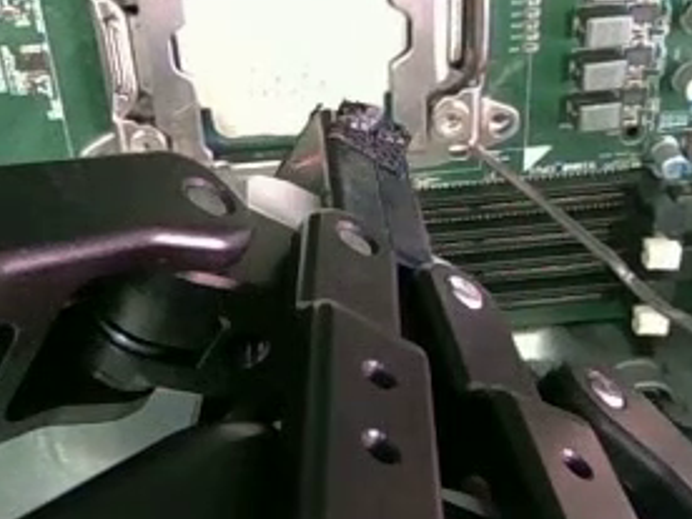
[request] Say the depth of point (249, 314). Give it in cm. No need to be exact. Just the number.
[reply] 11
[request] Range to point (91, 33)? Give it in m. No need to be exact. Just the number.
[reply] 0.21
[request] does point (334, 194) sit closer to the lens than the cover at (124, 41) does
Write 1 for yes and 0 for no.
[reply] 1
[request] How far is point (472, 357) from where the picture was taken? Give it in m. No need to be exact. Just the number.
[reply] 0.11
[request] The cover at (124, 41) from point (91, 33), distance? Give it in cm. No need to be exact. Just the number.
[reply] 1
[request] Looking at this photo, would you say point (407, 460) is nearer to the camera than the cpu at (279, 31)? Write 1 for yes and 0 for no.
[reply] 1
